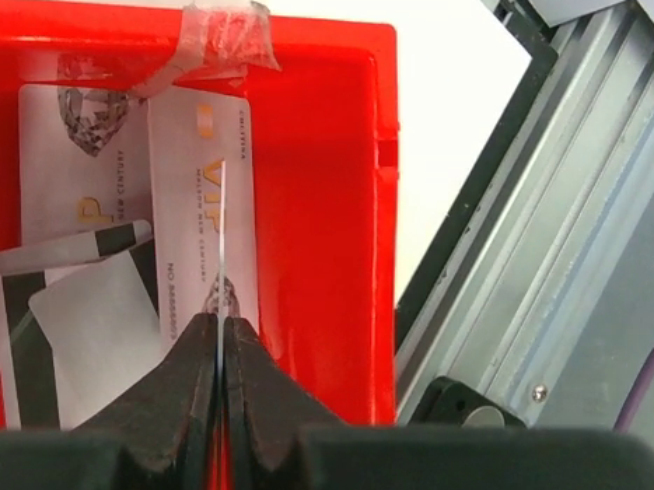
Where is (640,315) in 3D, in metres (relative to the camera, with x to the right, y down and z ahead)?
(0.178, 0.041, 0.380)

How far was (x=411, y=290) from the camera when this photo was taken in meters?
0.307

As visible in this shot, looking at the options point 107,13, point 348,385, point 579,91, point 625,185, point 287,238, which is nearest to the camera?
point 107,13

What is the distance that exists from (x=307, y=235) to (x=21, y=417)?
0.369ft

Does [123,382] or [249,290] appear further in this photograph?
[249,290]

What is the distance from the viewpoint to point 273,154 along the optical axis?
0.217 meters

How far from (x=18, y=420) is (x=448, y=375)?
0.204 meters

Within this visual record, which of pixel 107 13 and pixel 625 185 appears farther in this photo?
pixel 625 185

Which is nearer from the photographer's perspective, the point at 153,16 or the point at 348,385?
the point at 153,16

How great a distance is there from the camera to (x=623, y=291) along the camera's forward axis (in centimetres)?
36.9

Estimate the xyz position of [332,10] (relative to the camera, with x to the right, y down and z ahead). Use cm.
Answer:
(0.1, -9.5, 25.0)

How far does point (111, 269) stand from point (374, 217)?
85 mm

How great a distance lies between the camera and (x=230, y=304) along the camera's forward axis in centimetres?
21.8

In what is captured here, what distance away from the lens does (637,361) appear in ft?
1.265

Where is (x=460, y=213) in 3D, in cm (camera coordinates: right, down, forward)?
(6.5, -1.6, 31.9)

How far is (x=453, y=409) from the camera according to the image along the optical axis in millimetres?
306

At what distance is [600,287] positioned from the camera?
359mm

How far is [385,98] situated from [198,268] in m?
0.083

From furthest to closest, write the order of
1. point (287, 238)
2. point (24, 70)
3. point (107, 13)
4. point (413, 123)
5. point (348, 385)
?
point (413, 123)
point (287, 238)
point (348, 385)
point (24, 70)
point (107, 13)

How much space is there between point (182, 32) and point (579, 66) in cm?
25.6

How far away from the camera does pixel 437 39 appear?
0.916ft

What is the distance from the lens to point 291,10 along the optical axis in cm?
24.0

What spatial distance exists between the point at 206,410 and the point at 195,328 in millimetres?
43
